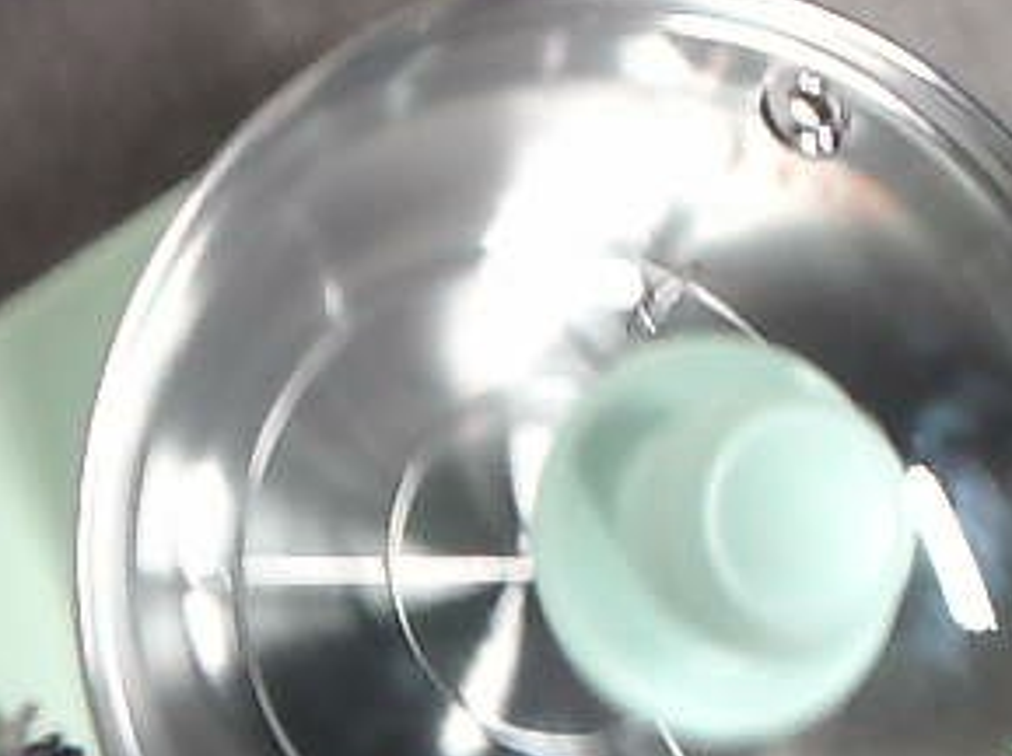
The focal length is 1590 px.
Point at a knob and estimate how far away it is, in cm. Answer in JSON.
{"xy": [723, 533], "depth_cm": 17.2}
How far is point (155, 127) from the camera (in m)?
0.347
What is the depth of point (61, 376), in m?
0.282
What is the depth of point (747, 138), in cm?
23.9
